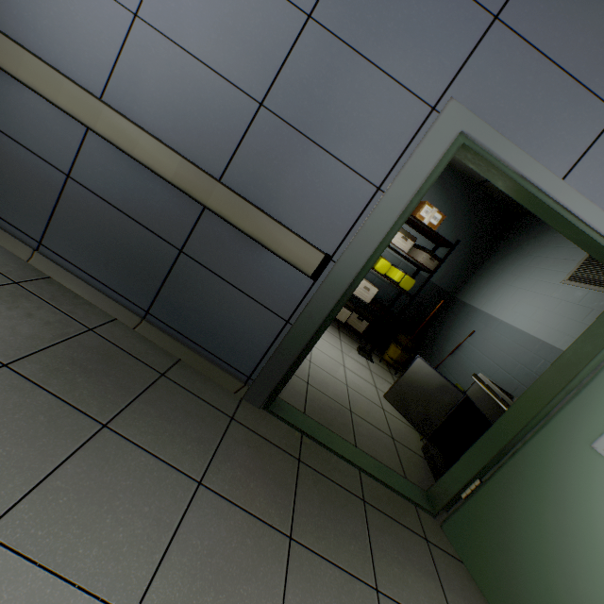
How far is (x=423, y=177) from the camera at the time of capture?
170 centimetres

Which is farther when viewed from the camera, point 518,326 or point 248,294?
point 518,326

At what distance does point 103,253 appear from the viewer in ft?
6.44

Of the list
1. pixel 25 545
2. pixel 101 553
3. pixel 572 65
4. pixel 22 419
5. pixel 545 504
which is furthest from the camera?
pixel 545 504

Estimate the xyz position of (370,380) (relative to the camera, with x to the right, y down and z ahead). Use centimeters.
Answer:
(91, 104, 400)

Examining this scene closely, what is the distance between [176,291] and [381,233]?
135 cm

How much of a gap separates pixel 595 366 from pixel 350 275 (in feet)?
5.40

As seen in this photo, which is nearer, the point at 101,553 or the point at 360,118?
the point at 101,553

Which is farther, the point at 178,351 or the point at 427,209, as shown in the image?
the point at 427,209

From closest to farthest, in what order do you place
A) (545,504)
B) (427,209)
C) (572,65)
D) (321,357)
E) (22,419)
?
(22,419) < (572,65) < (545,504) < (321,357) < (427,209)

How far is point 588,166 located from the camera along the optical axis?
1.65m

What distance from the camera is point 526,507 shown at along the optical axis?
1.81 meters

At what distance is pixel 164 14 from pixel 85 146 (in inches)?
33.8

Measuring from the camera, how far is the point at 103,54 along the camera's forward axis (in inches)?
67.0

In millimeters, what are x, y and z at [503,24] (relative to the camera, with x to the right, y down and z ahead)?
(1026, -1415, 1537)

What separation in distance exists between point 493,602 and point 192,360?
7.59ft

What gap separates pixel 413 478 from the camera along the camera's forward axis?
254 cm

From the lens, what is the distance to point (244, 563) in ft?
3.97

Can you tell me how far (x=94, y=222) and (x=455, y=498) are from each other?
3109mm

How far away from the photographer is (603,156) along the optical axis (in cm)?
163

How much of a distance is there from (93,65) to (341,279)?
73.8 inches

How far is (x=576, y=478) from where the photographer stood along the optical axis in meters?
1.70

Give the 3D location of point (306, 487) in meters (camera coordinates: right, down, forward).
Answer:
(0.02, 1.07, 1.75)
